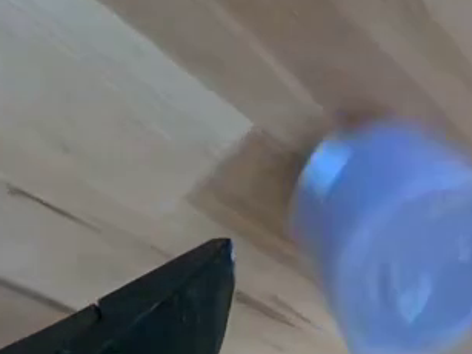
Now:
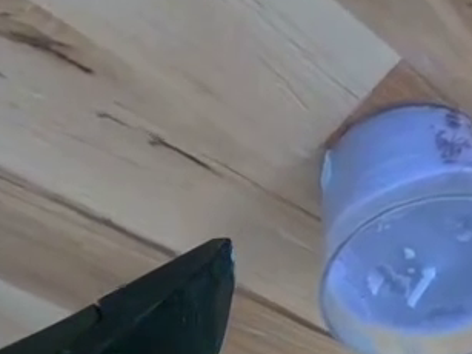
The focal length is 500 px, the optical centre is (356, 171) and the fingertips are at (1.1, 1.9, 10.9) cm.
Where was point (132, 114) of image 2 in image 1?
out of view
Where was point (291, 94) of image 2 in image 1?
[153, 154]
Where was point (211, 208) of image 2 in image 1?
[76, 254]
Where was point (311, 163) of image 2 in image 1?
[175, 217]
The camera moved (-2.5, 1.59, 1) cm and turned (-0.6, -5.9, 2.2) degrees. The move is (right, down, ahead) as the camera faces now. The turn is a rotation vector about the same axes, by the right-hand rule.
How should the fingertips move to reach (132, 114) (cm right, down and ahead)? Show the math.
In image 1: out of view, so can't triangulate
Estimated depth ≈ 13.0 cm
Right of the camera = (x - centre x) * depth / focal length = (132 - 356) * 13.0 / 500 = -5.8 cm
Down from the camera = (y - centre y) * depth / focal length = (114 - 171) * 13.0 / 500 = -1.5 cm
From the fingertips = (right, down, depth) - fingertips = (-5.8, -1.5, 13.0) - (1.1, 1.9, 10.9) = (-6.9, -3.4, 2.1) cm
If I closed now, would that point be between the fingertips? no
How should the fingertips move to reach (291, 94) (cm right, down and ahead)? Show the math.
In image 1: (153, 154)
Lens distortion: small
Without the rotation = (153, 154) rotated by (0.6, 5.9, -2.2) degrees = (210, 156)
Shift in x = 210 - 291 = -81 px
Pixels from centre = 210 - 356 = -146 px
Depth = (focal length * move right - pixels from centre * move ahead) / shift = (500 * (-2.5) - (-146) * 1) / (-81) = (-1250 - (-146)) / (-81) = -1104 / (-81) = 13.6 cm
Right of the camera = (x - centre x) * depth / focal length = (291 - 356) * 13.6 / 500 = -1.8 cm
Down from the camera = (y - centre y) * depth / focal length = (94 - 171) * 13.6 / 500 = -2.1 cm
From the fingertips = (right, down, depth) - fingertips = (-1.8, -2.1, 13.6) - (1.1, 1.9, 10.9) = (-2.9, -4.0, 2.7) cm
If I closed now, would that point be between the fingertips? no
